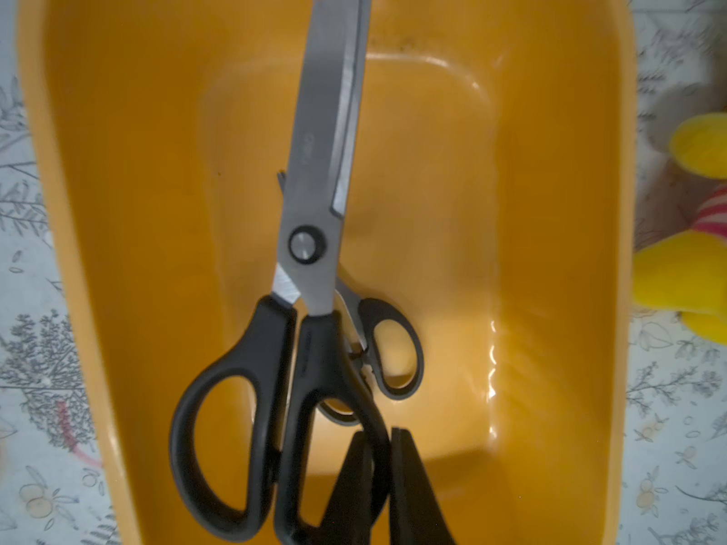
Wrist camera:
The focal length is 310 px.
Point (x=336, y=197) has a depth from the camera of 8 cm.
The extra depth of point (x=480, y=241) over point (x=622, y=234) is 6 cm.
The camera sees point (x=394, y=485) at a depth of 7 cm.
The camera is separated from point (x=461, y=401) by 17 cm.
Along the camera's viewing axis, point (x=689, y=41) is 15 cm out.
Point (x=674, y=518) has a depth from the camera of 20 cm.
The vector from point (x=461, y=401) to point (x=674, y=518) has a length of 19 cm.
